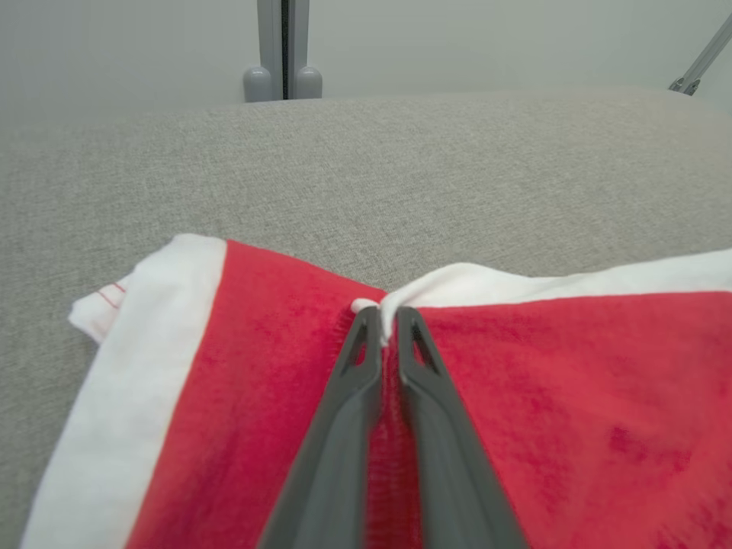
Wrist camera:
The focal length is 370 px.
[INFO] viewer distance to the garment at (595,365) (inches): 5
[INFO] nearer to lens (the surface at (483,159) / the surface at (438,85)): surface at (483,159)
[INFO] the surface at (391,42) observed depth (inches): 22
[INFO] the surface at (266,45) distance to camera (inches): 20
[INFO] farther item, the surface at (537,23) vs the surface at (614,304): surface at (537,23)
